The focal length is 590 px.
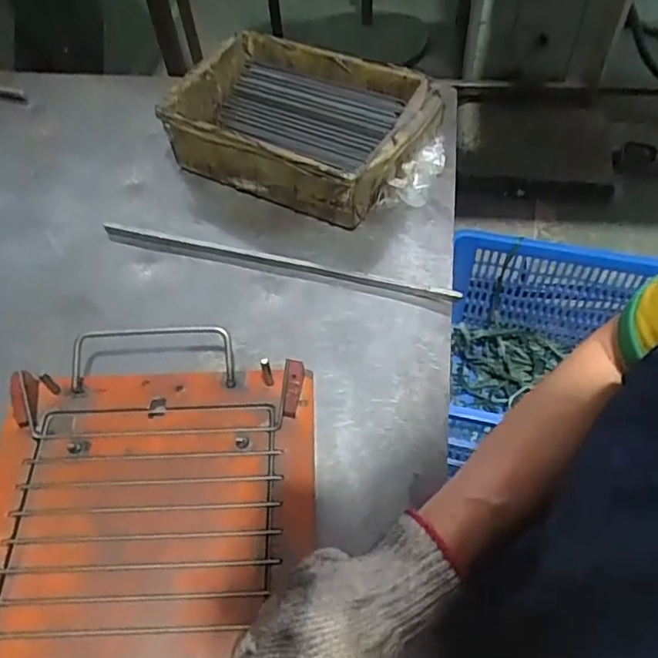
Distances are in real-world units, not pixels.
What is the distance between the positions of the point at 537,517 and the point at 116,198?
0.532m

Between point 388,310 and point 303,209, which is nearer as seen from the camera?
point 388,310

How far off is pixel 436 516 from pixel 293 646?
0.114 metres

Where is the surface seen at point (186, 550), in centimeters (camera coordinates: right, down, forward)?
(-10.0, 15.6, 41.6)

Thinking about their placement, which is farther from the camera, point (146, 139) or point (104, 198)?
point (146, 139)

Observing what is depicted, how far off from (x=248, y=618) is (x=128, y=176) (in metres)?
0.493

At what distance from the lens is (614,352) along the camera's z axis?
373 millimetres

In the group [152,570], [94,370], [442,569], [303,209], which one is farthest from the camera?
[303,209]

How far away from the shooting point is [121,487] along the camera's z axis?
1.456 feet

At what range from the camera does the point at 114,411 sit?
19.00 inches

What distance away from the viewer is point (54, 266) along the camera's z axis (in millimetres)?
586

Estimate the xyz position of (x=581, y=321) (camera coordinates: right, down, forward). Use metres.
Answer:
(0.541, -0.016, 1.264)

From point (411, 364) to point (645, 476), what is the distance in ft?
0.855

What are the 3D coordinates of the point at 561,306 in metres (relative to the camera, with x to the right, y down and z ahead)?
(0.490, -0.048, 1.243)

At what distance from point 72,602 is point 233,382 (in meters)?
0.191

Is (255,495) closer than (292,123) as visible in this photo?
Yes

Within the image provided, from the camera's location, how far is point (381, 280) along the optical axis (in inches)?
21.85

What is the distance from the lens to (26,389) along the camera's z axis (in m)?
0.479

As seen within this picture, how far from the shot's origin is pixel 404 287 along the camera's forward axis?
0.552 meters

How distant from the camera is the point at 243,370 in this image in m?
0.517

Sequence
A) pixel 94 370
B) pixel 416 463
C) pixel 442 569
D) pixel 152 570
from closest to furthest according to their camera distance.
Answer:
pixel 442 569, pixel 152 570, pixel 416 463, pixel 94 370

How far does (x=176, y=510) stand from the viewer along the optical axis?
0.433 m

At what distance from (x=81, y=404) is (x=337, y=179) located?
0.298 meters
